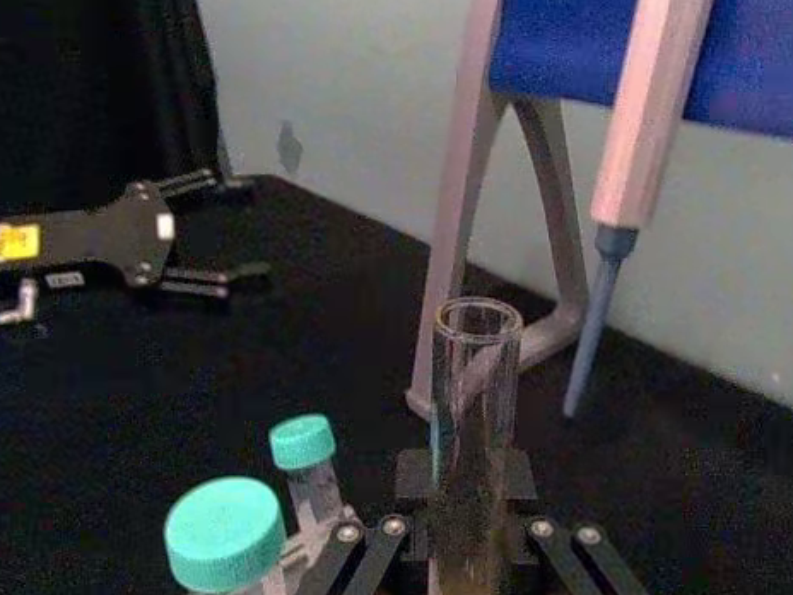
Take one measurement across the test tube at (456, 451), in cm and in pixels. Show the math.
Physical size ≈ 1.5 cm
Edge pixels: (431, 450), (504, 453)
Apparent size = √((504 - 431)² + (453 - 450)²) = 73 px
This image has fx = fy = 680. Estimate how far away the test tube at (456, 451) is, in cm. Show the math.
Depth = focal length · physical size / apparent size = 680 · 1.5 / 73 = 14.0 cm
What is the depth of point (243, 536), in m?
0.20
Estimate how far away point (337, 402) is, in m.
0.46
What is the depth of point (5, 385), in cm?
48.9
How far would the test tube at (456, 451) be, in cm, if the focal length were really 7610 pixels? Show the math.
Depth = focal length · physical size / apparent size = 7610 · 1.5 / 73 = 156.4 cm
